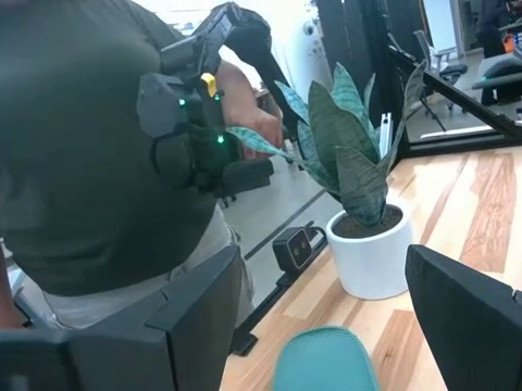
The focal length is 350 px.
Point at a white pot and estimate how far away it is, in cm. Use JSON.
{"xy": [371, 256], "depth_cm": 35.9}
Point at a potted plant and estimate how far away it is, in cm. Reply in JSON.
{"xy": [345, 163], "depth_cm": 32.1}
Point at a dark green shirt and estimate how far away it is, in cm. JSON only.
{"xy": [100, 221], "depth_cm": 43.0}
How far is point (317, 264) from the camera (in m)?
0.48
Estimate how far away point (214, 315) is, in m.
0.08
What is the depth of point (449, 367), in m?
0.08
